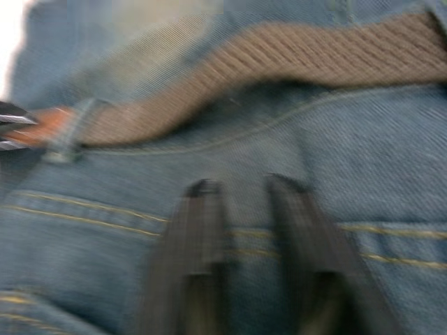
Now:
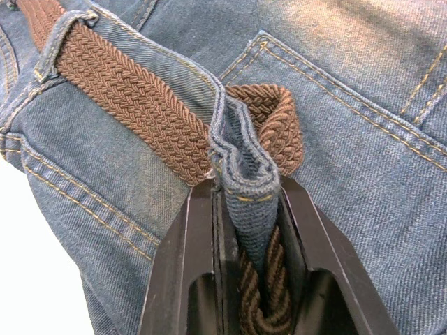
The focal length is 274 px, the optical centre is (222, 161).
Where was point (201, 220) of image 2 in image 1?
moved
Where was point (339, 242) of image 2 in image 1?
on the gripper
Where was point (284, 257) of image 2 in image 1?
on the gripper
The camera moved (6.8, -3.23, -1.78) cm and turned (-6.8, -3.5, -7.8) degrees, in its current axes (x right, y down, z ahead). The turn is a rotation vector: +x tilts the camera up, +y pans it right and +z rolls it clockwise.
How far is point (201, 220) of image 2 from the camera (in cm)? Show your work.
In image 1: it moved, so can't triangulate
Depth ≈ 6.4 cm
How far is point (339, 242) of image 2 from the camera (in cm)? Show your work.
In image 1: it moves with the camera, so can't triangulate
Depth ≈ 6.2 cm
